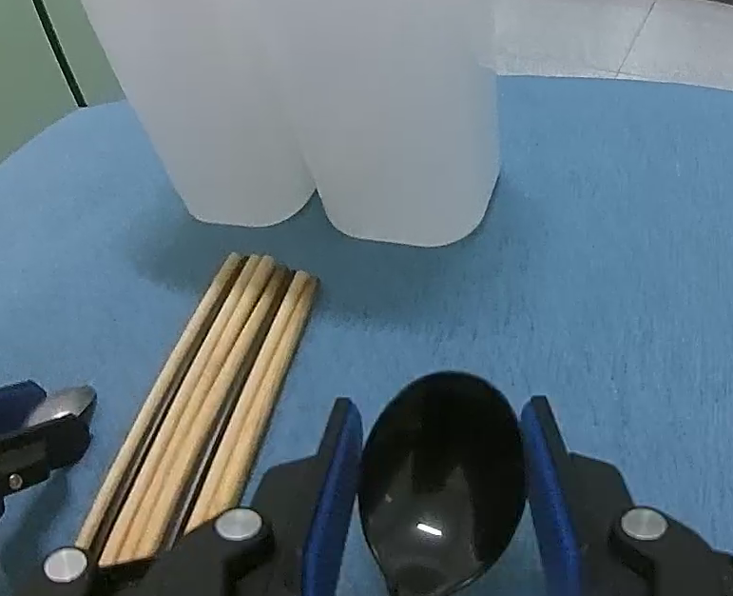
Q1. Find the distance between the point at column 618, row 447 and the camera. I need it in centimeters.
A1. Estimated at 14.7 cm.

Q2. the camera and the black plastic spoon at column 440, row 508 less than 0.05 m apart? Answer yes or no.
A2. no

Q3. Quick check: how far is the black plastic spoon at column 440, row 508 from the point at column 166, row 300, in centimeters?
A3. 15.5 cm or so.

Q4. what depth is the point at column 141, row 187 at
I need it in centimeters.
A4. It's 29.5 cm away.

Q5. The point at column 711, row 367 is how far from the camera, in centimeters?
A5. It's roughly 15.4 cm from the lens.

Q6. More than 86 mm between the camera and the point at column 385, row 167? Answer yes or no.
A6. yes

